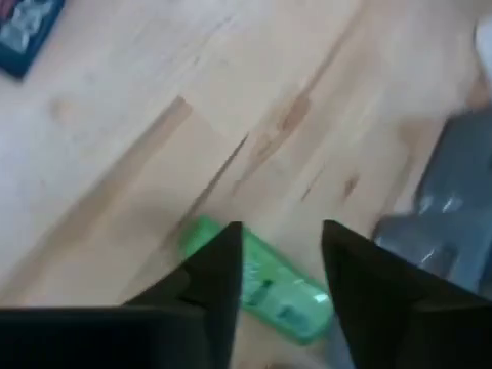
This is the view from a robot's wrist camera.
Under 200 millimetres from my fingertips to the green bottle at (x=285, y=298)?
Yes
